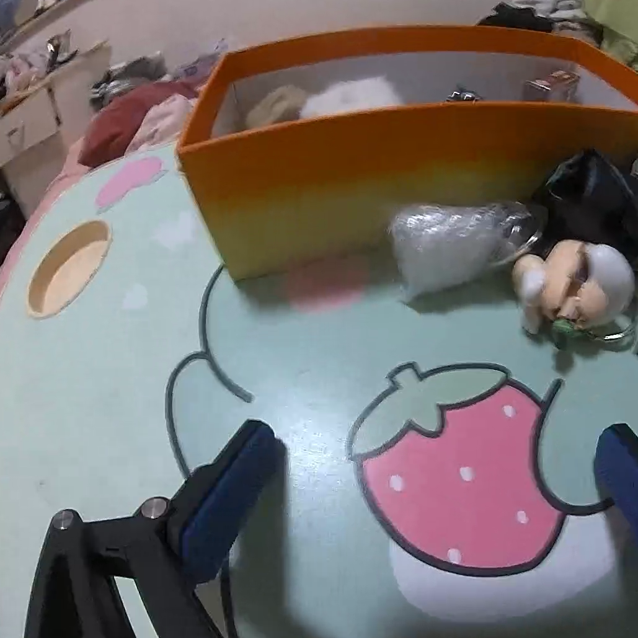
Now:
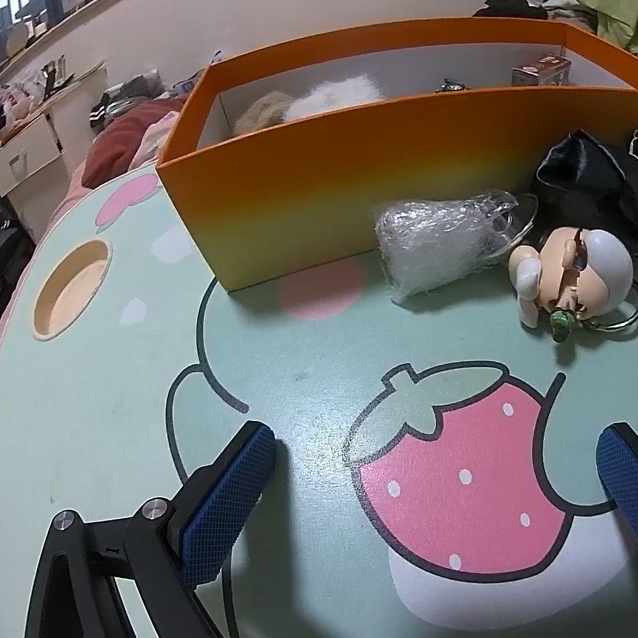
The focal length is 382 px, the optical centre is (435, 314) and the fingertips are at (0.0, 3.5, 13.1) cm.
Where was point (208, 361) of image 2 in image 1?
[211, 350]
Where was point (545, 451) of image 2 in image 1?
[542, 452]
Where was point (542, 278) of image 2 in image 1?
[547, 287]
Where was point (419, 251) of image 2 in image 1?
[431, 254]
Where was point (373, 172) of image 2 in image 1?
[386, 171]
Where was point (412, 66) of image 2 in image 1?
[425, 70]
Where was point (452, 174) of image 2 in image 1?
[464, 181]
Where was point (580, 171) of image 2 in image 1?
[589, 188]
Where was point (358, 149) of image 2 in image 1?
[373, 146]
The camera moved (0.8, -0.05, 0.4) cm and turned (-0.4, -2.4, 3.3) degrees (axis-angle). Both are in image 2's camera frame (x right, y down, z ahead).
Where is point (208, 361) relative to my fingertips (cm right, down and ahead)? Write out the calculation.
Same point in image 1: (211, 350)
Lens distortion: too large to triangulate
Estimated depth ≈ 12.9 cm
Right of the camera ≈ -8.8 cm
Down from the camera ≈ 1.8 cm
Offset = (right, down, depth) - fingertips = (-8.8, 1.8, 12.9) - (0.0, 3.5, 13.1) = (-8.8, -1.7, -0.2) cm
Is that point where the fingertips would close? no
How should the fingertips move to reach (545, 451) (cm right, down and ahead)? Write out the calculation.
Same point in image 1: (542, 452)
Lens distortion: large, but it mostly cancels out here
Corrected for the turn = (542, 452) rotated by (0.4, 2.4, -3.3) degrees = (567, 444)
Shift in x = 567 - 545 = 22 px
Pixels from centre = 567 - 435 = 132 px
Depth = (focal length × move right - pixels from centre × move ahead) / shift = (382 × 0.8 - 132 × 0.4) / 22 = (305.6 - 52.8) / 22 = 252.8 / 22 = 11.5 cm
Right of the camera ≈ 3.6 cm
Down from the camera ≈ 4.4 cm
Offset = (right, down, depth) - fingertips = (3.6, 4.4, 11.5) - (0.0, 3.5, 13.1) = (3.6, 0.9, -1.6) cm
Is that point where the fingertips would close? maybe
